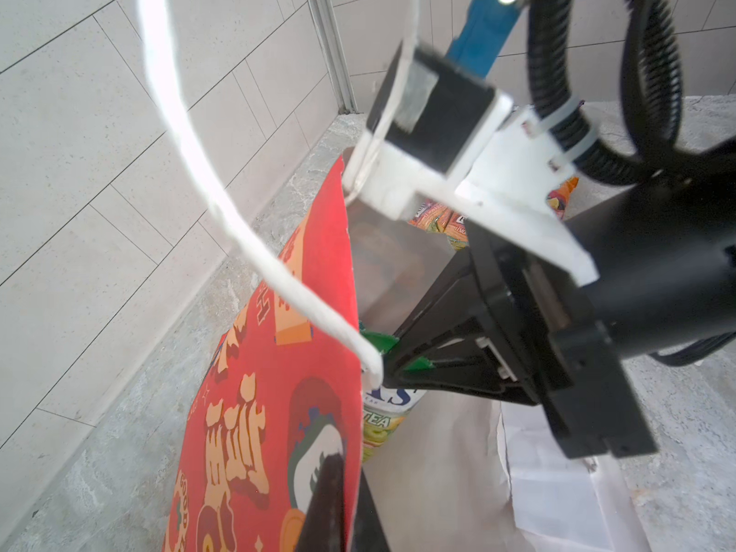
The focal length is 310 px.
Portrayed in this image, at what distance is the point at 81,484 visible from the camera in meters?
0.350

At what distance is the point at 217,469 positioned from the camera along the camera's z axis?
13.5cm

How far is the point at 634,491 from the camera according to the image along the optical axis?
253mm

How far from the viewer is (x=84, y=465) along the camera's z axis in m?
0.365

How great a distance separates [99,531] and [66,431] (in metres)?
0.181

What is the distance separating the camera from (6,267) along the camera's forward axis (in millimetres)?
333

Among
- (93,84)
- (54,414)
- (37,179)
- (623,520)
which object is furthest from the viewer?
(54,414)

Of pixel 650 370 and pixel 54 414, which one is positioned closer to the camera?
pixel 650 370

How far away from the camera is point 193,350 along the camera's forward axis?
0.435m

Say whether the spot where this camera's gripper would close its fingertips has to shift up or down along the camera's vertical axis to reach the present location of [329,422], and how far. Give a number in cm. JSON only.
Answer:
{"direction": "up", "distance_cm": 1.7}

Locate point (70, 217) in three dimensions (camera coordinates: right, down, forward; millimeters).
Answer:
(-400, -74, 377)

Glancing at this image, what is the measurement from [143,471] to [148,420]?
0.061 metres

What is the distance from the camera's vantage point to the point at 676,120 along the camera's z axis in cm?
10.7

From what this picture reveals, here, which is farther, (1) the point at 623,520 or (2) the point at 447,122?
(1) the point at 623,520

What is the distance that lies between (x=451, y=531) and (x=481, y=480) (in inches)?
1.84

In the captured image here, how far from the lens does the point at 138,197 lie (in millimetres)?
441

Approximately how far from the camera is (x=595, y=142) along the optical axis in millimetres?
105

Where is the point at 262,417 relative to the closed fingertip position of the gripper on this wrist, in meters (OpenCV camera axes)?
(-0.030, -0.005, 0.020)

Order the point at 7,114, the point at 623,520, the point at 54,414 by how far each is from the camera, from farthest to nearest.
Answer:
1. the point at 54,414
2. the point at 7,114
3. the point at 623,520

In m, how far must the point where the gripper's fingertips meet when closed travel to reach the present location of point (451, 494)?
0.235

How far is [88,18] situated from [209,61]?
16.0 cm

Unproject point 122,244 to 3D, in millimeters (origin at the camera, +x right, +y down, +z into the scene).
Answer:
(-374, -45, 433)

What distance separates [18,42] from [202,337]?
1.244 ft

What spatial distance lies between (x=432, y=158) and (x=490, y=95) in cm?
2.1

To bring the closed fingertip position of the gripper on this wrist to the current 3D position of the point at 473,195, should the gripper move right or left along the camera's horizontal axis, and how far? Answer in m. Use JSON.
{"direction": "right", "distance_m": 0.043}

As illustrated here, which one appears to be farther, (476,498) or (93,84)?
(93,84)

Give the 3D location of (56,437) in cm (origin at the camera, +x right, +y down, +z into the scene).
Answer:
(-47.1, 22.7, 40.6)
